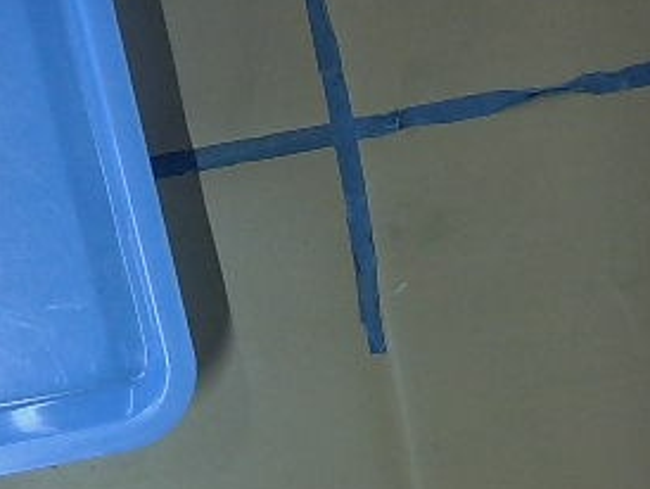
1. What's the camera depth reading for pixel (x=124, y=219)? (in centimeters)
47.7 centimetres
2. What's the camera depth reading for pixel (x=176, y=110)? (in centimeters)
48.1 centimetres
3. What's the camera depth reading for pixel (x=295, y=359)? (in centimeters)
50.2 centimetres
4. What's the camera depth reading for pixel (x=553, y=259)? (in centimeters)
49.5 centimetres
